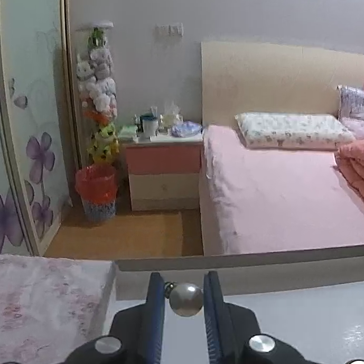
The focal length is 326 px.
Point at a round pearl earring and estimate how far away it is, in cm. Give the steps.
Position in the image: (186, 299)
Edges: (184, 282), (184, 316)
Apparent size = 316 - 282 = 34 px
Physical size ~ 1.4 cm
Distance from the camera = focal length * physical size / apparent size = 326 * 1.4 / 34 = 13.4 cm
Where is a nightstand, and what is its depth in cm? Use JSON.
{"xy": [161, 176], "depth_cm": 190.5}
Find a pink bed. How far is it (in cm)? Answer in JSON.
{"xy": [291, 196], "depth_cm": 120.1}
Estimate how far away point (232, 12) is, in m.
1.80
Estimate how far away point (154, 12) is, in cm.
180.1
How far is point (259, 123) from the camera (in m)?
1.79
